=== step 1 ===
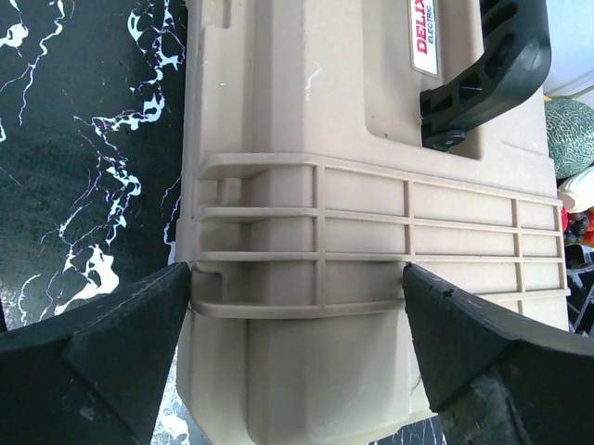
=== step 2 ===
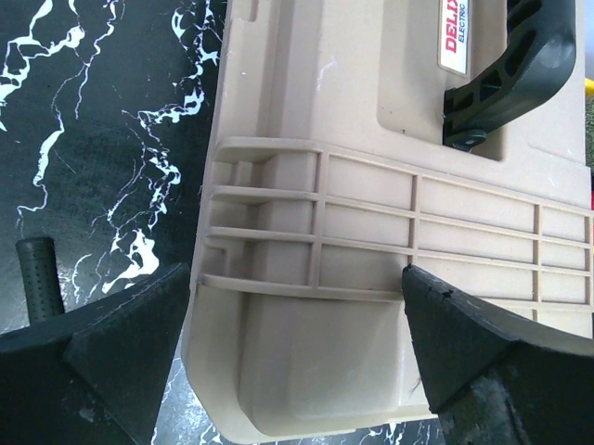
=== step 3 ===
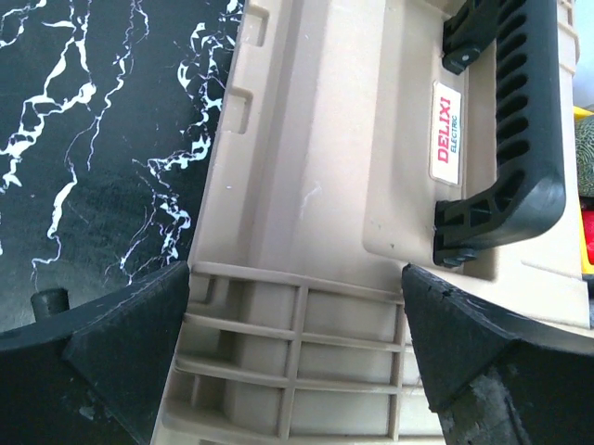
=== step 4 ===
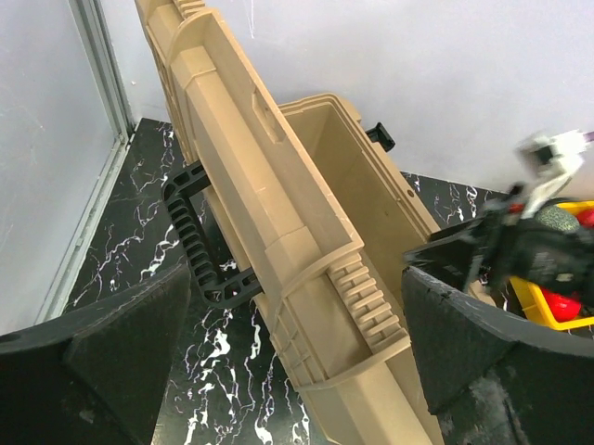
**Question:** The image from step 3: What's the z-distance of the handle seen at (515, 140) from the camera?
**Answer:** About 0.139m from the camera.

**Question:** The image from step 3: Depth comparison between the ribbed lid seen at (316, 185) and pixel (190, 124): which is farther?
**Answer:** Pixel (190, 124), by depth.

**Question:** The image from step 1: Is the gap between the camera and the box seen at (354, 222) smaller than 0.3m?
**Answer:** yes

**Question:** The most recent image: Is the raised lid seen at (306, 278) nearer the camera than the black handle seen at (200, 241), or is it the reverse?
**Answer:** The raised lid, I think.

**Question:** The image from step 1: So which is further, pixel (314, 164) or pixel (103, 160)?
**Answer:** My answer is pixel (103, 160).

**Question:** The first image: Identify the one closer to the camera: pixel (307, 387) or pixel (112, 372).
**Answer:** Pixel (112, 372), it seems.

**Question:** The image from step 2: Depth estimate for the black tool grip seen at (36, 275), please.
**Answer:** 0.273m or so.

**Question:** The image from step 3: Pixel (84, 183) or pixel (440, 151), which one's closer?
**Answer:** Pixel (440, 151) is in front.

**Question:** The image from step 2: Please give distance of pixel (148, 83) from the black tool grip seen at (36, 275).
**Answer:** Best guess: 0.185m.

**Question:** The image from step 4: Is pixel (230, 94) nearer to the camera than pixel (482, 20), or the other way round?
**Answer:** Closer: pixel (230, 94)

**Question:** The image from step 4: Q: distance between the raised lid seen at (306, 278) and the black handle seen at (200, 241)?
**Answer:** roughly 0.170m

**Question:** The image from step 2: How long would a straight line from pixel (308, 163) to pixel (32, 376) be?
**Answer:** That's roughly 0.103m.

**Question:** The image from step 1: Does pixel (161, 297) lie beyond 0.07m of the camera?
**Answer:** yes

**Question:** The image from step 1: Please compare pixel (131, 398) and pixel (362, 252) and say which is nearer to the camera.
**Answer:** Going with pixel (131, 398).

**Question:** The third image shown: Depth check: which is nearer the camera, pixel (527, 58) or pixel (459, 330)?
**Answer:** I'd say pixel (459, 330).

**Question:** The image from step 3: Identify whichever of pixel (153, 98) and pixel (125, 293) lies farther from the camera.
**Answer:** Pixel (153, 98).

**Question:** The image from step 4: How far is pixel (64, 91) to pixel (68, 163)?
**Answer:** approx 0.107m

